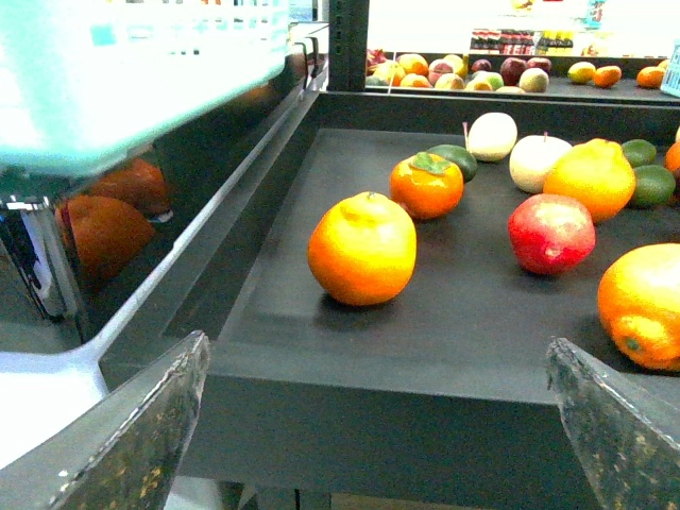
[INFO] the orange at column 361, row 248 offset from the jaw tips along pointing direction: 204 mm
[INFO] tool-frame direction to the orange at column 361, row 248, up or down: down
